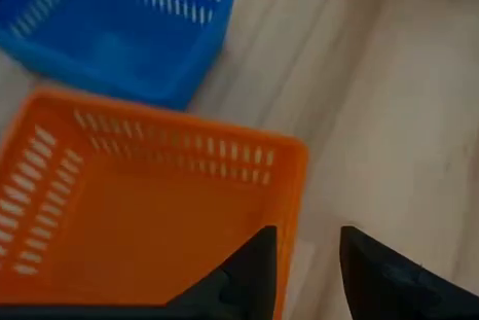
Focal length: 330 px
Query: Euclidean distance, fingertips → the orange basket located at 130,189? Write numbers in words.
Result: one hundred fifty-seven millimetres
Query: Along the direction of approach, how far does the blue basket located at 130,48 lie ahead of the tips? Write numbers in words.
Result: one hundred seventy-nine millimetres
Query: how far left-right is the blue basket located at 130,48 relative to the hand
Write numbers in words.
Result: one hundred thirty millimetres left
